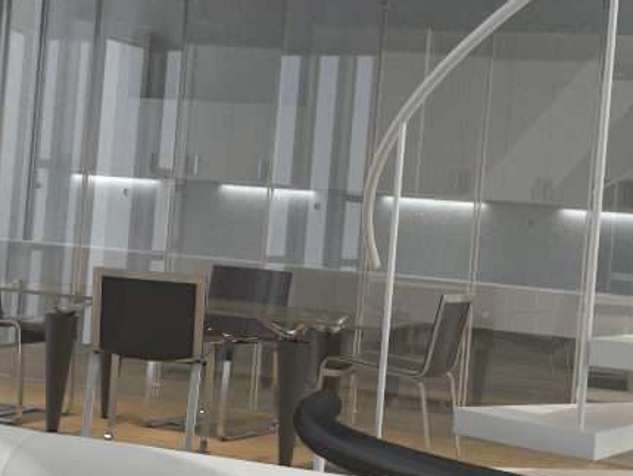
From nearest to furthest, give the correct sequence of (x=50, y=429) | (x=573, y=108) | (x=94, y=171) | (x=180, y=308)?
(x=180, y=308), (x=50, y=429), (x=573, y=108), (x=94, y=171)

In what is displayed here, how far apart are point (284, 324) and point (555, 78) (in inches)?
88.5

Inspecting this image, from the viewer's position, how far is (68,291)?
700 centimetres

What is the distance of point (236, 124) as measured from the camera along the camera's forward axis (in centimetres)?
838

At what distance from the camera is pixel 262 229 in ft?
27.3

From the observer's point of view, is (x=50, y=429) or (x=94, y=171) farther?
(x=94, y=171)

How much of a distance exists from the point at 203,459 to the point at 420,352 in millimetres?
5490

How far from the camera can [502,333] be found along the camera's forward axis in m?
7.84

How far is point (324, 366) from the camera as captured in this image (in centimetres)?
653

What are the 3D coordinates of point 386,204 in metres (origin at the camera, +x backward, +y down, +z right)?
(-8.04, -0.21, 0.43)

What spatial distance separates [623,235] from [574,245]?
0.28m

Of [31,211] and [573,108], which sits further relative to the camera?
[31,211]

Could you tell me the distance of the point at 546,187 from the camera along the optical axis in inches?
306

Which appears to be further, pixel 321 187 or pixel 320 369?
pixel 321 187

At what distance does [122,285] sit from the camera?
613 cm

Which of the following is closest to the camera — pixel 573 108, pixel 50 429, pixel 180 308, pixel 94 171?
pixel 180 308

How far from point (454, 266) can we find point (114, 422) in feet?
7.74

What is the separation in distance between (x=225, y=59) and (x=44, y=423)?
2.68 metres

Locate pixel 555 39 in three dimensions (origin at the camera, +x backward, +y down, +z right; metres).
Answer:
(-7.76, -1.17, 1.41)

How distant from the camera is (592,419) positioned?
9.94 ft

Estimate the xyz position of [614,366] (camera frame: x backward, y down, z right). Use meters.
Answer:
(-2.79, 0.27, 0.63)

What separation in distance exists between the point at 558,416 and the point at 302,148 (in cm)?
535

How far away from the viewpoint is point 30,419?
7.21m
